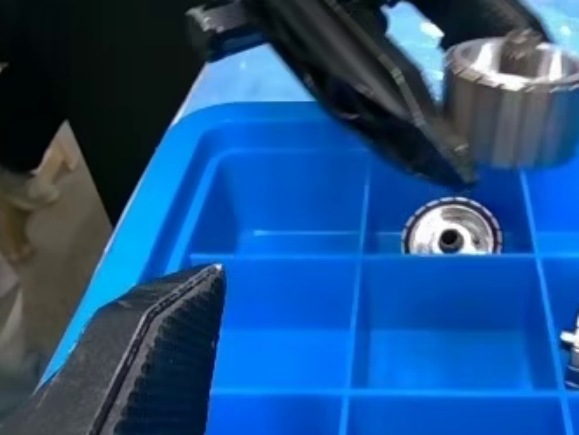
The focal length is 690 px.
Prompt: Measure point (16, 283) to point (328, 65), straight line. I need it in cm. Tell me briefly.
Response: Straight-line distance, point (16, 283) to point (328, 65): 85.9 cm.

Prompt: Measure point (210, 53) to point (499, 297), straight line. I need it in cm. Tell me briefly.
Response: Straight-line distance, point (210, 53) to point (499, 297): 11.5 cm.

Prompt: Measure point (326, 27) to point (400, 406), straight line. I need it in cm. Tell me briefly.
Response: Straight-line distance, point (326, 27) to point (400, 406): 9.8 cm.

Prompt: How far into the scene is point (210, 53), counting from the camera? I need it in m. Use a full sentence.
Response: The depth of point (210, 53) is 0.192 m.

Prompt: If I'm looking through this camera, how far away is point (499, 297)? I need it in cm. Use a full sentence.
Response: The estimated depth of point (499, 297) from the camera is 21.3 cm.

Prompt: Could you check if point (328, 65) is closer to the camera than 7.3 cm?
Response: No.

